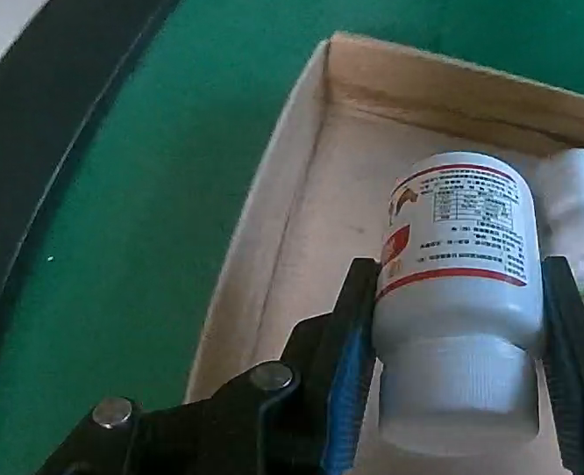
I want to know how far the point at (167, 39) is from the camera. 22.9 centimetres
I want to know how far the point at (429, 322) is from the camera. 9.6 centimetres
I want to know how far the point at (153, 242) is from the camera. 18.7 centimetres
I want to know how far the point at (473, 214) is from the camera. 10.6 centimetres
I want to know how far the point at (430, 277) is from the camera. 9.9 centimetres
